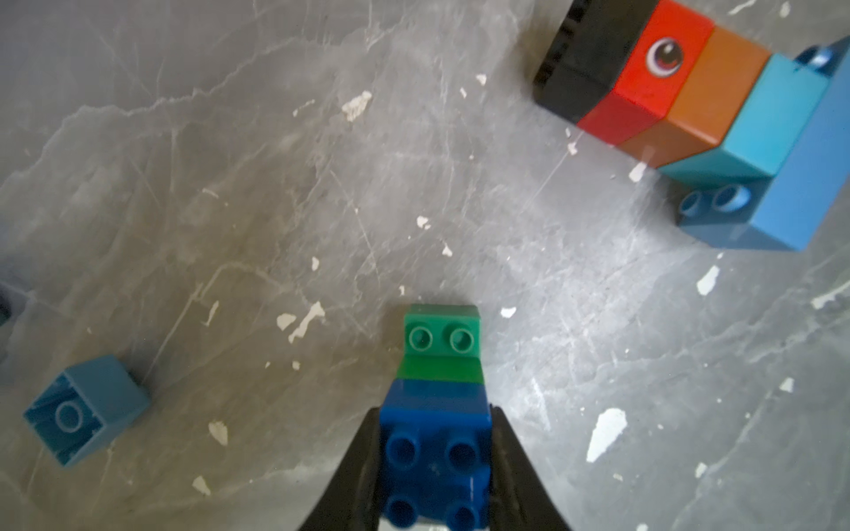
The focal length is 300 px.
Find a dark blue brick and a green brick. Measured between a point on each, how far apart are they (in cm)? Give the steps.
Dark blue brick: at (434, 459), depth ≈ 8.1 cm
Green brick: at (442, 340), depth ≈ 11.7 cm
Difference across the image ≈ 2.1 cm
Depth difference = 11.7 − 8.1 = 3.6 cm
Straight-line distance = √(difference across the image² + depth difference²) = √(2.1² + 3.6²) = 4.2 cm
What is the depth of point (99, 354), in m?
0.155
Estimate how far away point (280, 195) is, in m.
0.142
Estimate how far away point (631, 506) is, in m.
0.136
